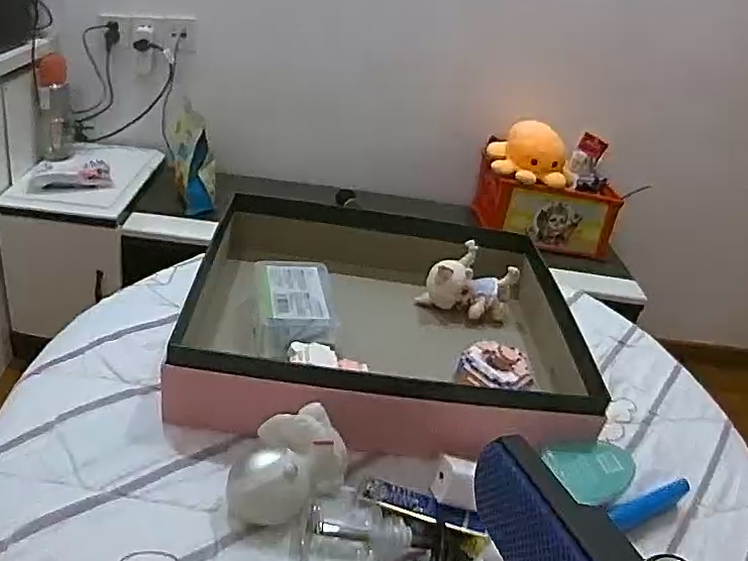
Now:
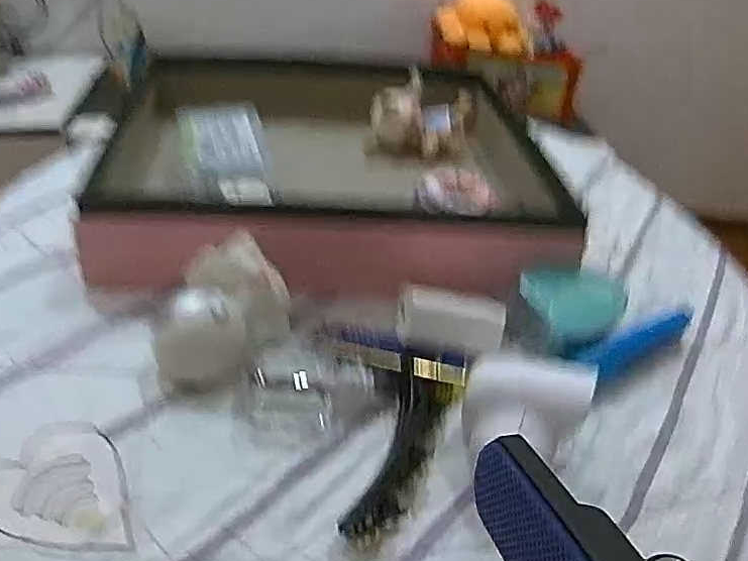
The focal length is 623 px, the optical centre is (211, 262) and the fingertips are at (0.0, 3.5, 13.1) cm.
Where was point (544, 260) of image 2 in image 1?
[567, 431]
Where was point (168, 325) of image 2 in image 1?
[243, 477]
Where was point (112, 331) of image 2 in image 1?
[188, 469]
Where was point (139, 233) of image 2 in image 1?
[218, 384]
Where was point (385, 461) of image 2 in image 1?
out of view
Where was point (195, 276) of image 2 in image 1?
[269, 435]
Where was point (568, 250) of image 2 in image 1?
[589, 422]
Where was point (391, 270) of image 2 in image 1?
[434, 435]
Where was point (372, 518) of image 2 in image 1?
out of view
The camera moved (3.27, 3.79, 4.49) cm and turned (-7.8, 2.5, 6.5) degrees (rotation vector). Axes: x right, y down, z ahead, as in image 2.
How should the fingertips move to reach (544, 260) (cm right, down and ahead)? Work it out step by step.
Same point in image 1: (567, 431)
Lens distortion: too large to triangulate
Estimated depth ≈ 30.8 cm
Right of the camera ≈ 18.3 cm
Down from the camera ≈ -0.1 cm
Offset = (right, down, depth) - fingertips = (18.3, -0.1, 30.8) - (0.0, 3.5, 13.1) = (18.3, -3.6, 17.7) cm
If I closed now, would that point be between the fingertips? no
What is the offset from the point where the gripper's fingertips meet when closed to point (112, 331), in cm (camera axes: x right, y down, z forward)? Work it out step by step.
Same point in image 1: (188, 469)
Lens distortion: small
With the camera's turn undone = (188, 469) rotated by (7.8, -2.5, -6.5) degrees = (180, 382)
Shift in x = 180 - 112 = 68 px
Pixels from centre = 180 - 211 = -31 px
Depth = (focal length * move right - pixels from centre * move ahead) / shift = (623 * 3.27 - (-31) * 4.49) / 68 = (2037.21 - (-139.19)) / 68 = 2176.4 / 68 = 32.0 cm
Right of the camera = (x - centre x) * depth / focal length = (112 - 211) * 32.0 / 623 = -5.1 cm
Down from the camera = (y - centre y) * depth / focal length = (331 - 262) * 32.0 / 623 = 3.5 cm
Offset = (right, down, depth) - fingertips = (-5.1, 3.5, 32.0) - (0.0, 3.5, 13.1) = (-5.1, 0.0, 18.9) cm
If I closed now, would that point be between the fingertips? no
